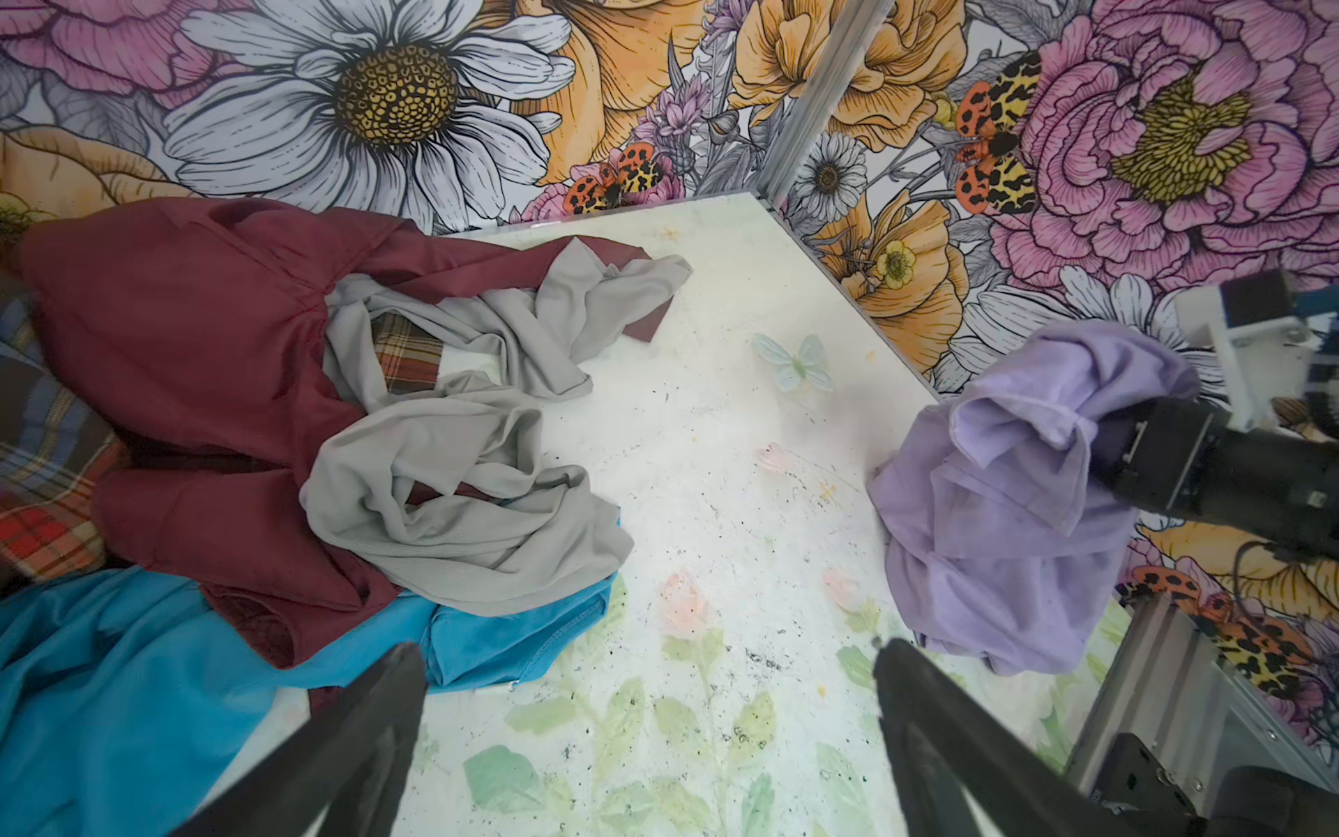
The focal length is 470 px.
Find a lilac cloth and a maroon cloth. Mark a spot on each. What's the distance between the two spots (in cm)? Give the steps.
Lilac cloth: at (1006, 550), depth ≈ 36.6 cm
Maroon cloth: at (183, 289), depth ≈ 29.6 cm
Gap in the image plane ≈ 59.8 cm
Depth gap = 36.6 - 29.6 = 7.0 cm
Total distance = √(gap in the image plane² + depth gap²) = √(59.8² + 7.0²) = 60.2 cm
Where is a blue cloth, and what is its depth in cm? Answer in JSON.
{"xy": [137, 690], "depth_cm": 22.3}
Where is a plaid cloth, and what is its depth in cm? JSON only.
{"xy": [406, 347], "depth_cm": 42.1}
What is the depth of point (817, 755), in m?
0.35
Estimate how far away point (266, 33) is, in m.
0.34
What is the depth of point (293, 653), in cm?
22.9
